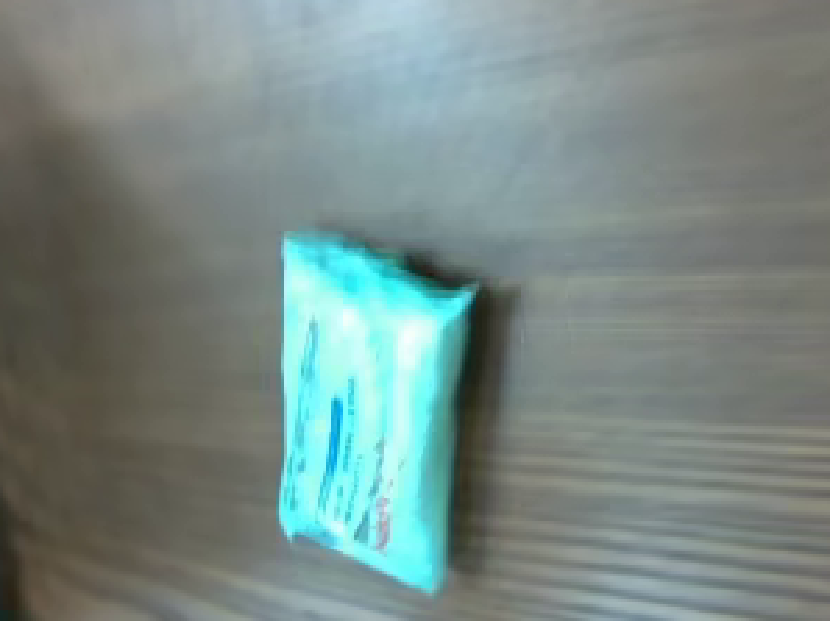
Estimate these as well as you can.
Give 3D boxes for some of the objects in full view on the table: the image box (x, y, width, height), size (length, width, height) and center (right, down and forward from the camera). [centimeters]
- light blue packet: [279, 234, 197, 359]; [11.4, 7.3, 3.0]; [-1.4, 3.5, 33.4] cm

